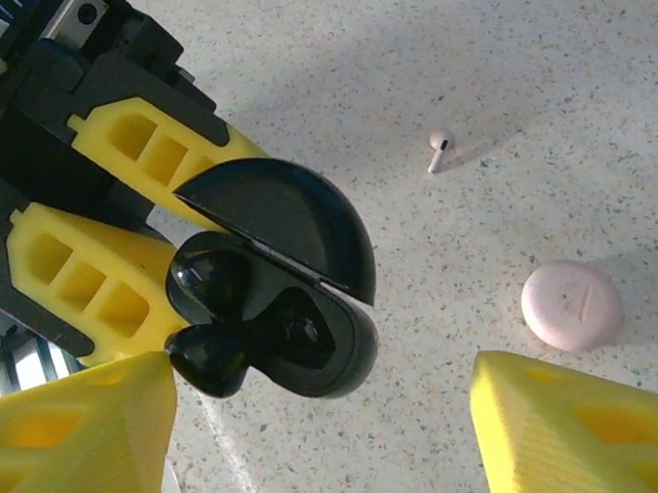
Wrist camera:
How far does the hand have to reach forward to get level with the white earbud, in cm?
25.5
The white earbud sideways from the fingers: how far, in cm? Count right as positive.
8.5
